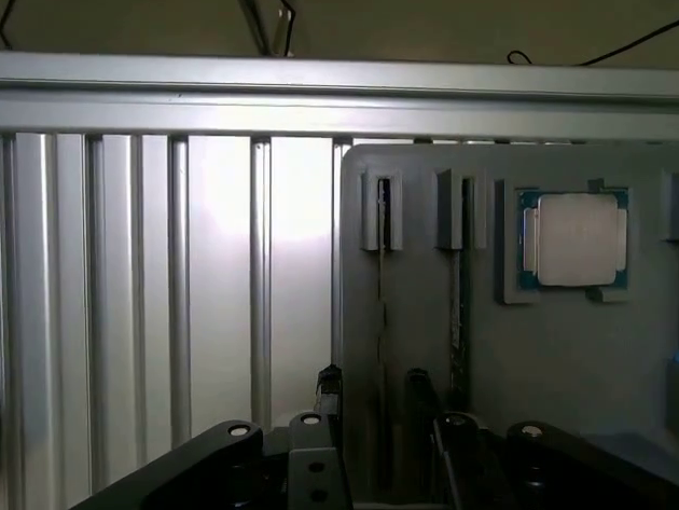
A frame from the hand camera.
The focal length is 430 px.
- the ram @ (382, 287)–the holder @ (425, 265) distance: 2.3 centimeters.
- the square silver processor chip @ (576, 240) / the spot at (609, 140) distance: 6.2 centimeters.
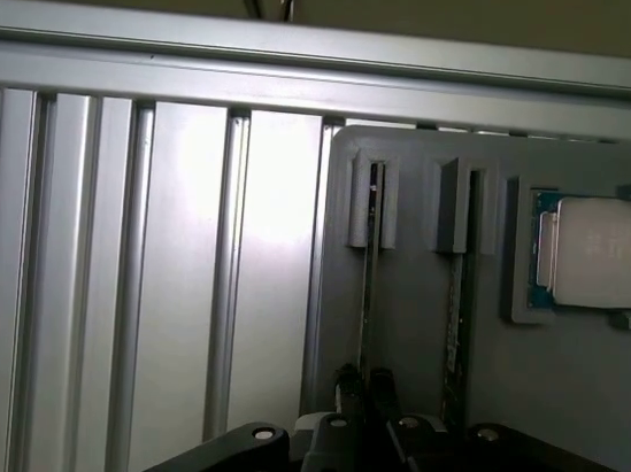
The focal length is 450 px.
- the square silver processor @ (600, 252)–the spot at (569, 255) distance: 1.2 centimeters.
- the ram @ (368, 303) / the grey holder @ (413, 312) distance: 2.3 centimeters.
